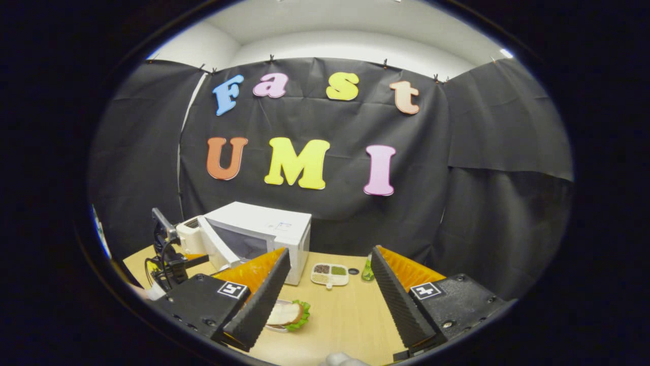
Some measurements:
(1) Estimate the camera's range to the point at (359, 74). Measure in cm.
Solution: 81.7 cm.
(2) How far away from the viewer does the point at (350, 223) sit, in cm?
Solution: 90.1 cm.
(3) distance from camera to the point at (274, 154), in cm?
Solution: 89.0 cm.
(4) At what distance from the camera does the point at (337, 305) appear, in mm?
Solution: 414 mm.
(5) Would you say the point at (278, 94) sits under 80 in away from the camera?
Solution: Yes.
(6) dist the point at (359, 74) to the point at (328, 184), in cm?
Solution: 85.6 cm.
